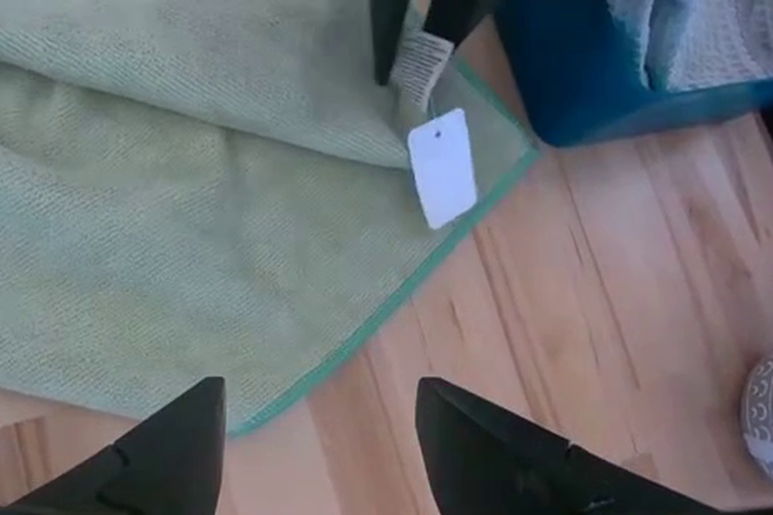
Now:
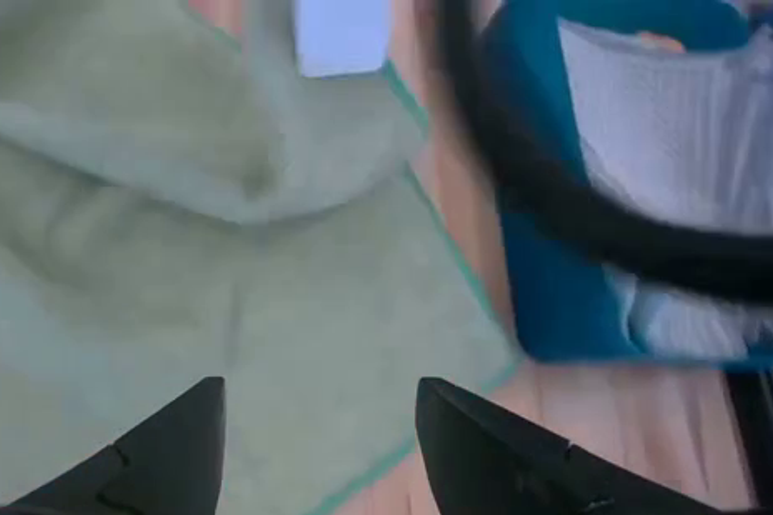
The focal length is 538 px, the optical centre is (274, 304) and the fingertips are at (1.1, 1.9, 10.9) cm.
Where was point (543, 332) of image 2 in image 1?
[558, 115]
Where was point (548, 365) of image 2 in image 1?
[570, 149]
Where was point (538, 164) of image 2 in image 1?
out of view
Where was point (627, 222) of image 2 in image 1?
out of view
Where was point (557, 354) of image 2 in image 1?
[575, 133]
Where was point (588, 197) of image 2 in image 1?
out of view
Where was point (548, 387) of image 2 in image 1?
[575, 174]
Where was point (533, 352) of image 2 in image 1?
[552, 140]
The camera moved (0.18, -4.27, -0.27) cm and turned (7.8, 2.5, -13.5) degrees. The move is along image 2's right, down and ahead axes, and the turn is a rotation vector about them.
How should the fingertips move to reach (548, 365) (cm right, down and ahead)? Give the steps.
In image 1: (570, 149)
Lens distortion: small
Without the rotation = (570, 149) rotated by (-7.8, -2.5, 13.5) degrees = (553, 294)
Shift in y = 294 - 365 = -71 px
Pixels from centre = 294 - 304 = -10 px
Depth = (focal length * move down - pixels from centre * move ahead) / shift = (538 * (-4.27) - (-10) * (-0.27)) / (-71) = (-2297.26 - 2.7) / (-71) = -2299.96 / (-71) = 32.4 cm
Right of the camera ≈ 16.7 cm
Down from the camera ≈ 3.7 cm
Offset = (right, down, depth) - fingertips = (16.7, 3.7, 32.4) - (1.1, 1.9, 10.9) = (15.6, 1.8, 21.5) cm
If I closed now, would that point be between the fingertips? no
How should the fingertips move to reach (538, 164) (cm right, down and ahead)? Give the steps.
In image 1: out of view, so can't triangulate
Estimated depth ≈ 31.3 cm
Right of the camera ≈ 15.5 cm
Down from the camera ≈ -8.3 cm
Offset = (right, down, depth) - fingertips = (15.5, -8.3, 31.3) - (1.1, 1.9, 10.9) = (14.4, -10.2, 20.4) cm
If I closed now, would that point be between the fingertips? no
